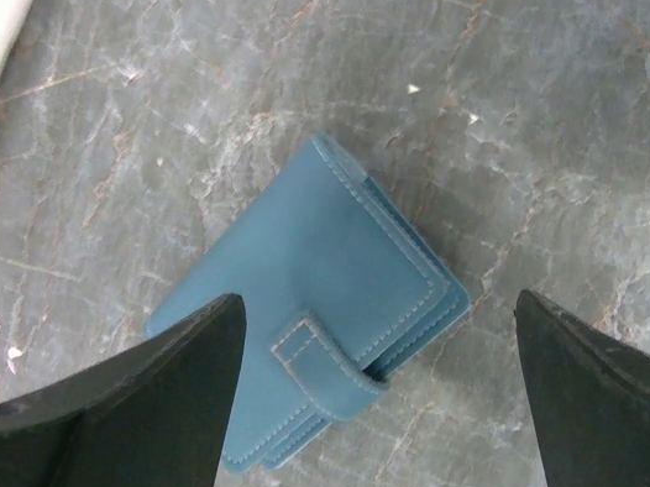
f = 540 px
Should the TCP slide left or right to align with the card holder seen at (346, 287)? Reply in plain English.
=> Left, as far as I can tell.
